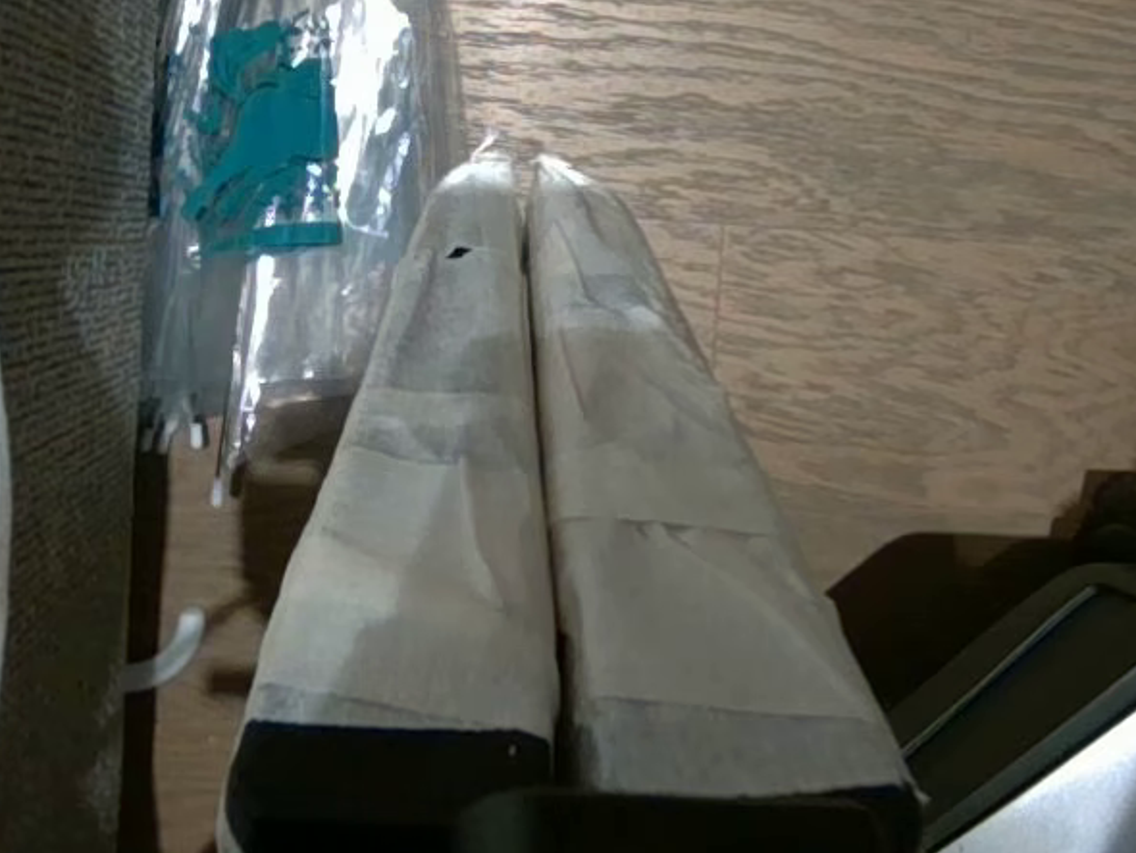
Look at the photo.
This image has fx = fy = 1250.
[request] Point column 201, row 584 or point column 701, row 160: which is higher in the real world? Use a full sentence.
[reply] Of point column 201, row 584 and point column 701, row 160, point column 201, row 584 is higher.
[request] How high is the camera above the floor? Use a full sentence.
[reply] The camera is 620 mm above the floor.
